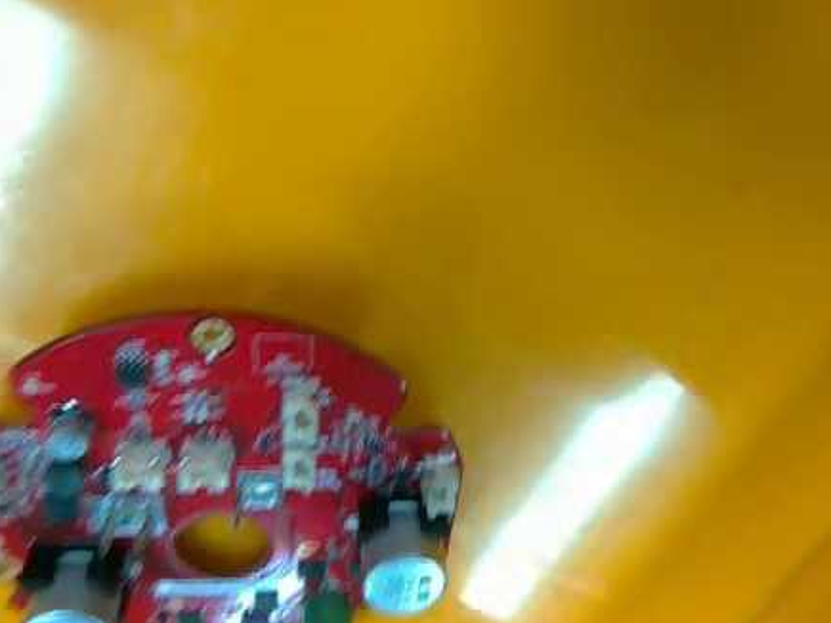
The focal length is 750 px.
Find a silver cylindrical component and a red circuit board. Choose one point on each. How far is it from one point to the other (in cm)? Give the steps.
Silver cylindrical component: pixel (398, 568), depth ≈ 13.7 cm
Red circuit board: pixel (184, 388), depth ≈ 12.8 cm
Gap in the image plane ≈ 4.9 cm
Depth gap = 13.7 − 12.8 = 0.9 cm
Distance = √(gap in the image plane² + depth gap²) = √(4.9² + 0.9²) = 5.0 cm
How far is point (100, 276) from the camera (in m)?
0.13
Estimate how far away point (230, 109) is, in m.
0.12
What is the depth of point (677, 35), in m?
0.13
